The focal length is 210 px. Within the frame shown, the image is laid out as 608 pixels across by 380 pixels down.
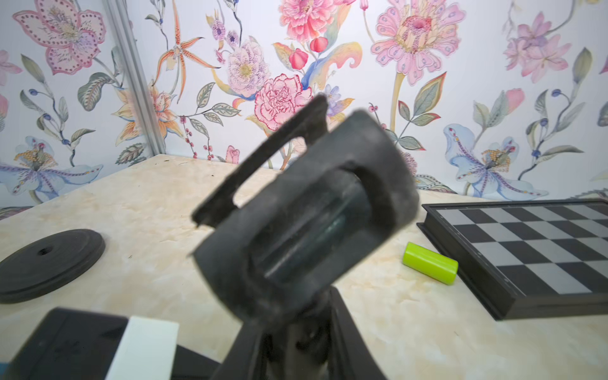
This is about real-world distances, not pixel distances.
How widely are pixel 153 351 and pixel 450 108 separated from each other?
0.554 m

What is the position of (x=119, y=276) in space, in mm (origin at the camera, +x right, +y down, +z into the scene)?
(-235, 117, 282)

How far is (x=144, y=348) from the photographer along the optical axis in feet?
0.258

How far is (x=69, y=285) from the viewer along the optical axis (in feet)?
0.882

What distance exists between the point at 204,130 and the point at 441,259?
0.638 meters

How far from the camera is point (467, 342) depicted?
217 millimetres

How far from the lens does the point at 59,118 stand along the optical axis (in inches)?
19.11

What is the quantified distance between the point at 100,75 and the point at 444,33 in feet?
2.604

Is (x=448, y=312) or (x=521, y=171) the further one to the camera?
(x=521, y=171)

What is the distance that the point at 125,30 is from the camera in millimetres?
564

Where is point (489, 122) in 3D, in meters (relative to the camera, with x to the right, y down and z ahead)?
(0.394, -0.113, 0.434)

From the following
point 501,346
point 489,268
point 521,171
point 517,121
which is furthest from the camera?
point 521,171

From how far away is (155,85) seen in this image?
2.056 ft

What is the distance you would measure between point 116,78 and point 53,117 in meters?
0.174

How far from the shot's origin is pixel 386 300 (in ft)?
0.840

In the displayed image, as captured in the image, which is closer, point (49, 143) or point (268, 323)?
point (268, 323)

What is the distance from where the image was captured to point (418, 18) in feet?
1.297

